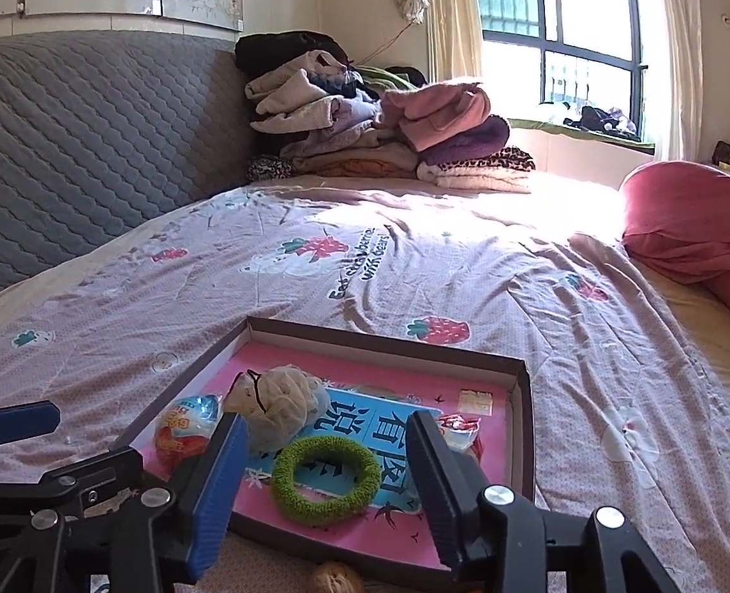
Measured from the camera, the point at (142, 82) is 0.85 m away.
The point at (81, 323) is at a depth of 0.44 m.
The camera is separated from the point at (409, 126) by 1.15 m.
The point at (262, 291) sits 0.53 m from the camera.
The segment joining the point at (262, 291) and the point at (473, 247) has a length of 0.36 m.
